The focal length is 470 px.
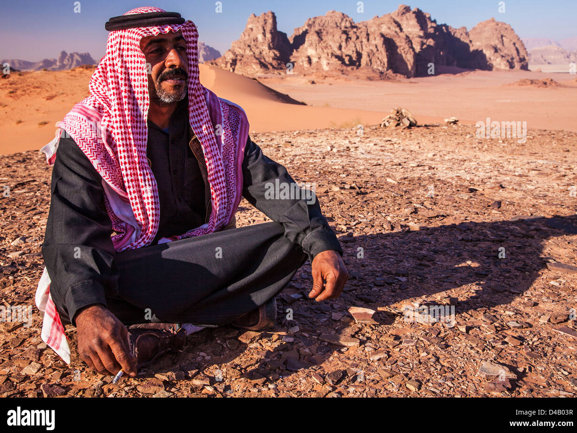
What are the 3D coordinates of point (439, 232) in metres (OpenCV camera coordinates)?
(1.30, 0.14, 4.01)

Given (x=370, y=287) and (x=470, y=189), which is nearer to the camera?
(x=370, y=287)

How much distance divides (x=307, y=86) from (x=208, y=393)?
173 ft

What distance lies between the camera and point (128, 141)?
2225 millimetres

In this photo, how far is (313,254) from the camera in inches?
86.1

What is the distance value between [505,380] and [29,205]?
4.71 metres

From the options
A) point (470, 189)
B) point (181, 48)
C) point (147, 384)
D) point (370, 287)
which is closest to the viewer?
point (147, 384)

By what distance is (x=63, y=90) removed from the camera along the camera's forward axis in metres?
20.2

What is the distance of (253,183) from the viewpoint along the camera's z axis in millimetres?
2531

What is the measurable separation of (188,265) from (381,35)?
7789 cm

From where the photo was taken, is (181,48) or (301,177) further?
(301,177)

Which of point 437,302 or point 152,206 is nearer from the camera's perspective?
point 152,206

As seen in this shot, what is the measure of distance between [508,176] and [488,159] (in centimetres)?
104

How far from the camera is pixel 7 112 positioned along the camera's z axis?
1683 cm

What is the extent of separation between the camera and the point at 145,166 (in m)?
2.26

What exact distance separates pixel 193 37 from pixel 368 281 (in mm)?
1846

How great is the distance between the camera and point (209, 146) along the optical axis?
7.89 feet

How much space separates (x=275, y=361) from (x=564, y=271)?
7.30 feet

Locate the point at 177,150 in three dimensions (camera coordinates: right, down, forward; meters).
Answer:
(-0.58, -0.35, 2.44)

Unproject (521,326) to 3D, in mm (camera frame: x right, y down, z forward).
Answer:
(1257, 597, 2516)

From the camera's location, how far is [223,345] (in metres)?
2.33

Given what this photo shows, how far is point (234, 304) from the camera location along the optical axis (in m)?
2.28

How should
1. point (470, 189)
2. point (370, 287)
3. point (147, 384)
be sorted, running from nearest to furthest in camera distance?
point (147, 384), point (370, 287), point (470, 189)
